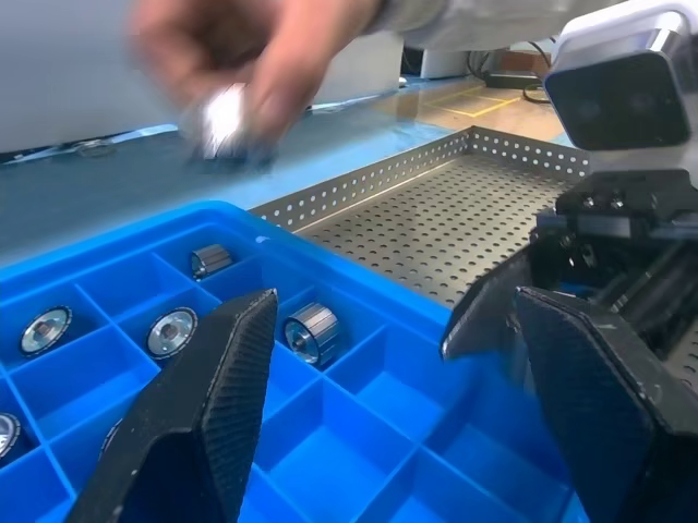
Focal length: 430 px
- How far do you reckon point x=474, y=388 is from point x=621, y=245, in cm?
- Around 9.8 cm, point to point.
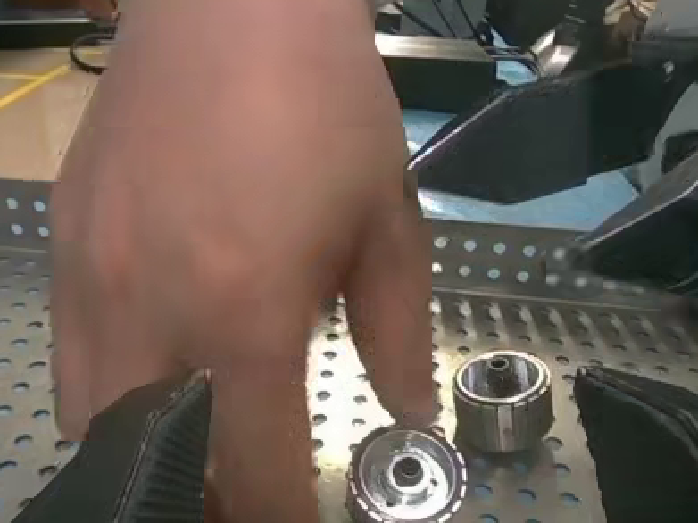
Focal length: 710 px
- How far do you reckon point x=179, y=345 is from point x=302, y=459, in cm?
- Around 3.6 cm, point to point.
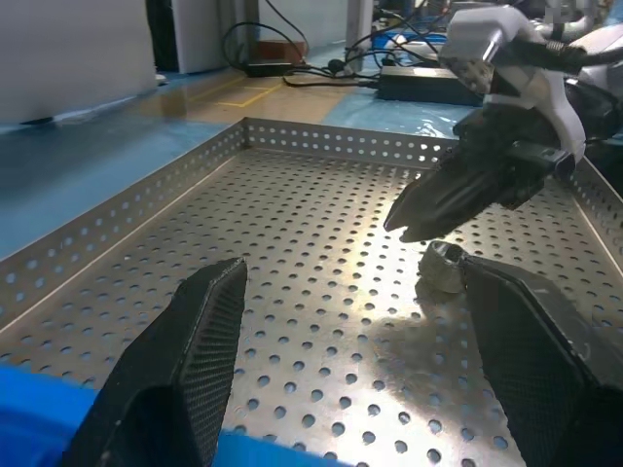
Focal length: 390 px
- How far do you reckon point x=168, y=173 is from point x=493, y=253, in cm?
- Around 29.6 cm, point to point.
